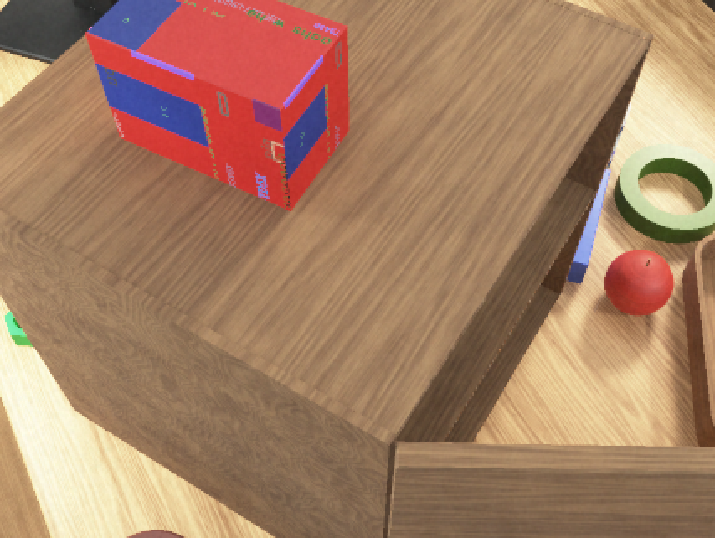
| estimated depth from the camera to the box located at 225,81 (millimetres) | 450 |
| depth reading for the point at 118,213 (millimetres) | 506 |
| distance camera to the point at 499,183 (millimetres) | 518 |
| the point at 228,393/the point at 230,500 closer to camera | point at 228,393 |
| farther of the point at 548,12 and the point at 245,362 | point at 548,12 |
